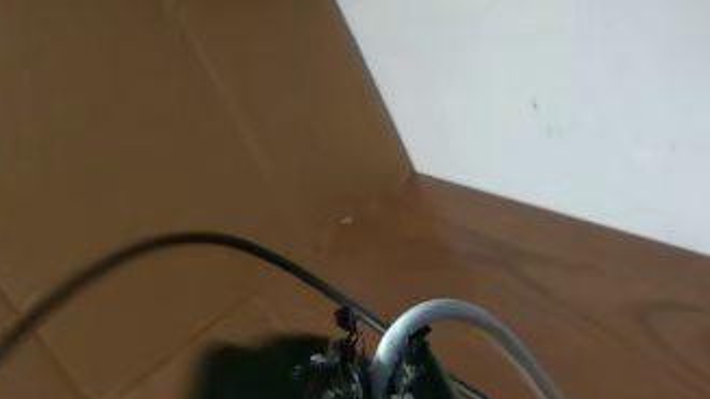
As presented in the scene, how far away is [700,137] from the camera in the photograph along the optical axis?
0.668 m

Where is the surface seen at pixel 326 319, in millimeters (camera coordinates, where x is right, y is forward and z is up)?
(-37, 947, -157)

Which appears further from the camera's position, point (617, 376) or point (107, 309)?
point (107, 309)

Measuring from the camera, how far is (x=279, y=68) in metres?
1.034

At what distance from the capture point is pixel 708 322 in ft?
2.222

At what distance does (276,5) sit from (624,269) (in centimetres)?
59.3

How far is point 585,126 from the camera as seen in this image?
79.3 centimetres

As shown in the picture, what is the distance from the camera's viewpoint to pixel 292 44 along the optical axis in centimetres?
103.7

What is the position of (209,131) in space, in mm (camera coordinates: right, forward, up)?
(-207, 999, 98)

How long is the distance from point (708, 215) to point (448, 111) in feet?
1.300

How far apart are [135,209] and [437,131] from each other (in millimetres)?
450

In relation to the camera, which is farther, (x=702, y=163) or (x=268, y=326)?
(x=268, y=326)

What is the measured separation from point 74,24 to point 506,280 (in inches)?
24.69

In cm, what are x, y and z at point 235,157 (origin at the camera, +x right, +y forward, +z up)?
(-17.4, 102.9, 6.3)

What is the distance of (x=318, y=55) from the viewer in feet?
3.481

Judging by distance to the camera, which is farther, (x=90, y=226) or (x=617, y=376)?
(x=90, y=226)

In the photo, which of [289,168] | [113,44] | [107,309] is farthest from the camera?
[289,168]

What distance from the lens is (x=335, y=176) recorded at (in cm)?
111.8

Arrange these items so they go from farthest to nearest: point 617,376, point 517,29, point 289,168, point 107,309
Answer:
point 289,168
point 107,309
point 517,29
point 617,376

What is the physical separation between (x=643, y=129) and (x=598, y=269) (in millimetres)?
175

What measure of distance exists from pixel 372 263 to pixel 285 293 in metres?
0.137

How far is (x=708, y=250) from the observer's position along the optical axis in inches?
29.38

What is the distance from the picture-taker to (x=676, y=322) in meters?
0.694
